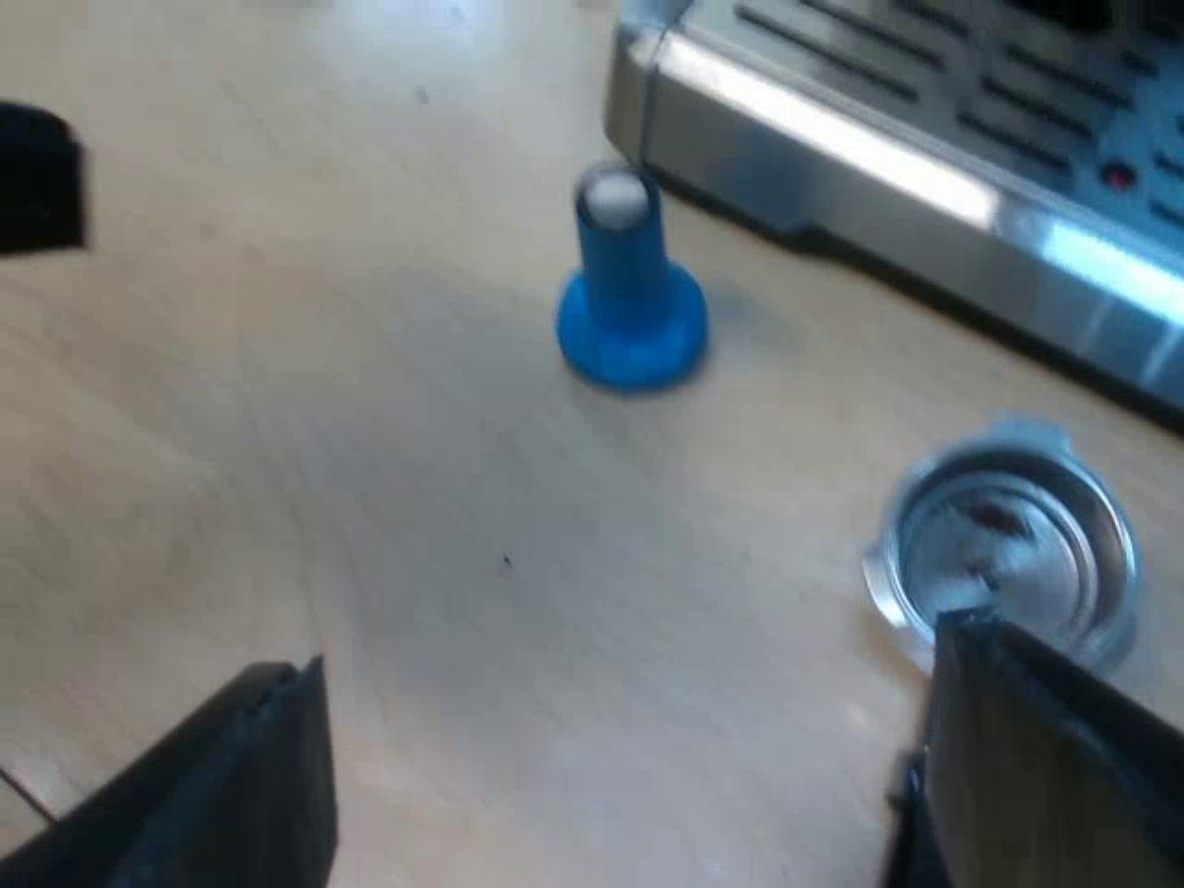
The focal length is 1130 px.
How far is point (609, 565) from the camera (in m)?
0.35
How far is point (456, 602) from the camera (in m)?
0.35
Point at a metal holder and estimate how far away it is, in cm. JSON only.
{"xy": [1009, 546], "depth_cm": 29.5}
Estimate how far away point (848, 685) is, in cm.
33.0
